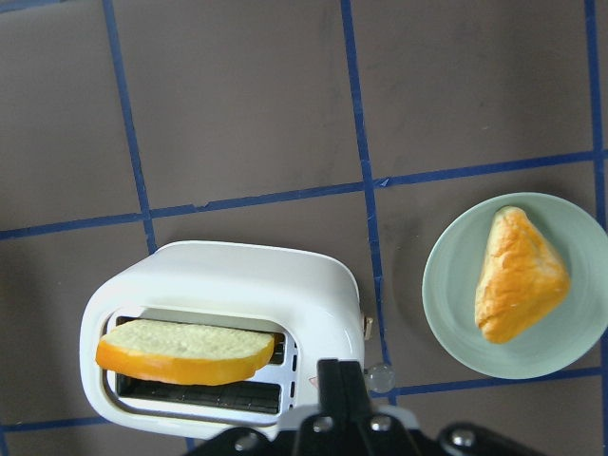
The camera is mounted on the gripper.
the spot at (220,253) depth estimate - 17.1 inches.
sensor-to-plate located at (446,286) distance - 18.7 inches.
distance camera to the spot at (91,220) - 19.4 inches.
